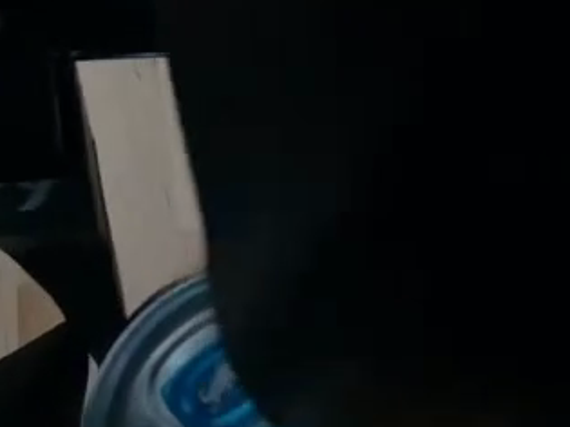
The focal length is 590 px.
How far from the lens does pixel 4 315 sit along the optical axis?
0.281m

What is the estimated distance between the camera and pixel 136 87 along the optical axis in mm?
341

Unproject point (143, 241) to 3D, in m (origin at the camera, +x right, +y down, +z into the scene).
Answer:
(-0.079, 0.016, 0.321)

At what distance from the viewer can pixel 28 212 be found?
81mm

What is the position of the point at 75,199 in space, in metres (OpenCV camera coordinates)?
(-0.031, -0.002, 0.085)

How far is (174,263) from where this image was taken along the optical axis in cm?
32.5

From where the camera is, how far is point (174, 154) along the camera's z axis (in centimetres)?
34.1

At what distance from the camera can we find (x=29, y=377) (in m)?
0.071

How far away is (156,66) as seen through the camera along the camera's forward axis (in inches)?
13.65

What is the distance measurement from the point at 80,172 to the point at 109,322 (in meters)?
0.030

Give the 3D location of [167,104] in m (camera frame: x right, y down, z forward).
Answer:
(-0.070, -0.065, 0.345)

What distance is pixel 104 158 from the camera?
323 mm

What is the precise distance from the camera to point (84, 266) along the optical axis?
9.5 centimetres

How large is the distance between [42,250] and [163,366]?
2.7cm
